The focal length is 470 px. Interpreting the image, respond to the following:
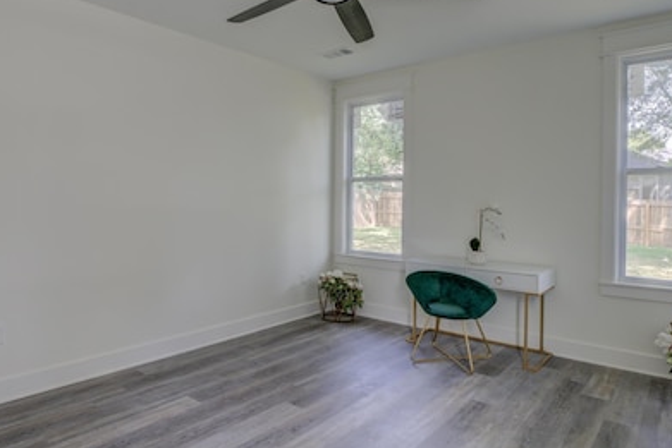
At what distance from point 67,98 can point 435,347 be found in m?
3.49

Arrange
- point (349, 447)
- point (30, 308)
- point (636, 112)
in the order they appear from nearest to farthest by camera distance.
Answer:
1. point (349, 447)
2. point (30, 308)
3. point (636, 112)

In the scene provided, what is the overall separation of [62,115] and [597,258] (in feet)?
13.5

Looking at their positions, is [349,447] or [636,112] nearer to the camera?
[349,447]

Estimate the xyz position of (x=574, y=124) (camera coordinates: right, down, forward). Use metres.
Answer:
(1.92, -0.82, 3.93)

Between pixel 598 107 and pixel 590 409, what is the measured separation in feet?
7.37

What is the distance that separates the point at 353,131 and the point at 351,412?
3312mm

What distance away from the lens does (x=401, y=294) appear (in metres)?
5.01

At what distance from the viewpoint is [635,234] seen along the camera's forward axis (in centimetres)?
380

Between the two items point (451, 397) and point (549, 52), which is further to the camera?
point (549, 52)

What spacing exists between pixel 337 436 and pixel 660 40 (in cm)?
356

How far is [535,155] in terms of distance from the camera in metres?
4.14

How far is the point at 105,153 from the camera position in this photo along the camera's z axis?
335 cm

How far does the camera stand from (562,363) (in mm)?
3927

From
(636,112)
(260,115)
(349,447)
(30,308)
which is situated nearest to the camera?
(349,447)

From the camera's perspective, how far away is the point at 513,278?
3.90 meters

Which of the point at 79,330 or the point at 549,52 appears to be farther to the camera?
the point at 549,52

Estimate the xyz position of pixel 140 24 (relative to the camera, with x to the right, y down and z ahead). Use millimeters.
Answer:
(-1506, -1530, 3487)

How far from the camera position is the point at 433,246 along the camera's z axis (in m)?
4.76

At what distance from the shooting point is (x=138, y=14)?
338cm

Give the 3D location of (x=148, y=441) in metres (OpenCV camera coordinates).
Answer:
(-1.00, 1.15, 2.52)

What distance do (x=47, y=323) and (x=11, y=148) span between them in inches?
46.2

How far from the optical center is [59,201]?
10.2 ft
